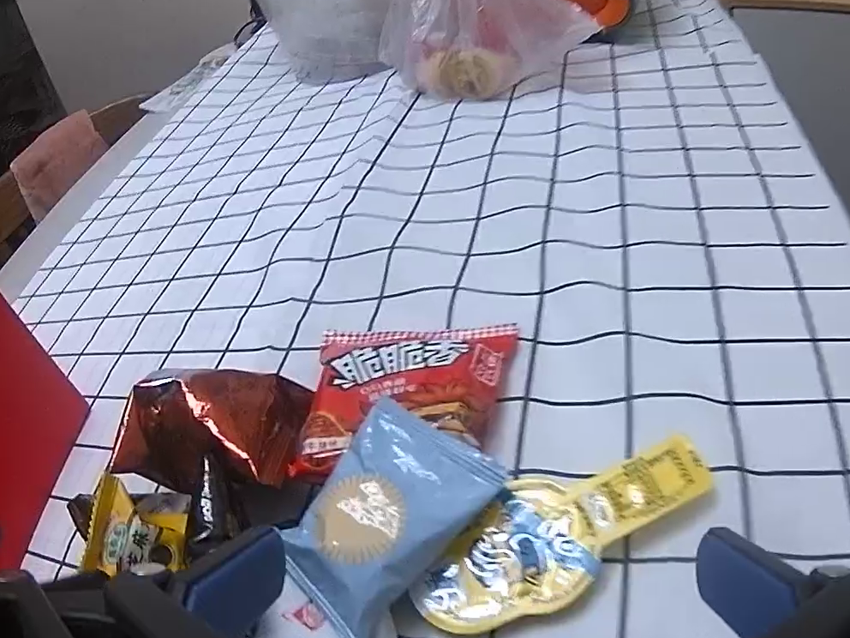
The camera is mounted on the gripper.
Q: How much distance lies between the light blue snack packet seen at x=404, y=490 and the brown foil packet seen at x=181, y=413, point to point in inches? Digits only.
A: 4.2
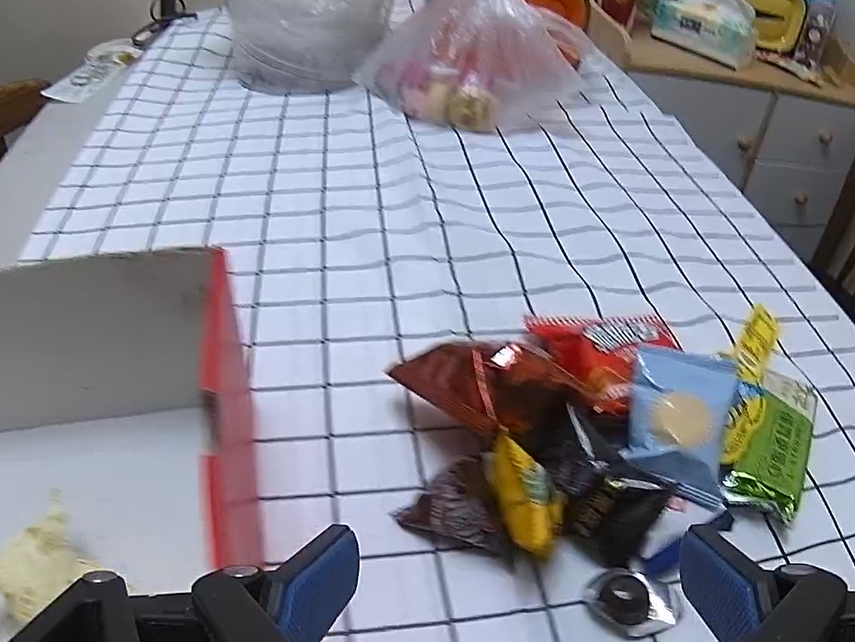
Q: How much distance lies between the box seen at x=95, y=380 and the green packet seen at x=768, y=474, point to point in inches? Digits only.
A: 15.0
